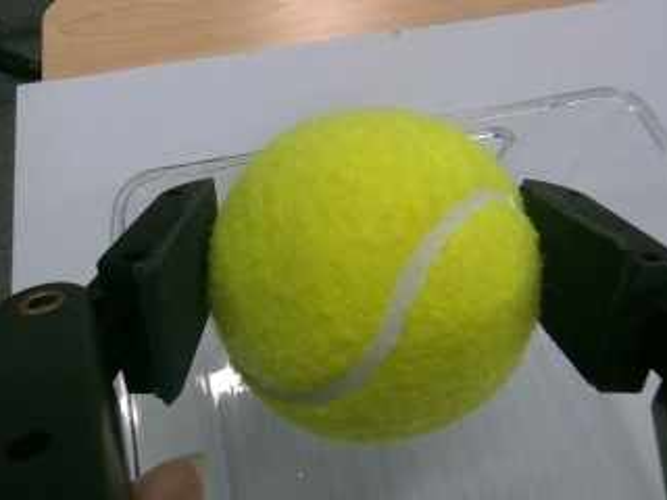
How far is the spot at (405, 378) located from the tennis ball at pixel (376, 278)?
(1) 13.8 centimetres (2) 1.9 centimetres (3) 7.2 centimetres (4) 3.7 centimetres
(2)
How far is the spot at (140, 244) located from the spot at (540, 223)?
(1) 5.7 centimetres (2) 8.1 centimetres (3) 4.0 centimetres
(2)
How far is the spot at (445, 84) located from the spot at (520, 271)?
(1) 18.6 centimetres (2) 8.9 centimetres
(1)
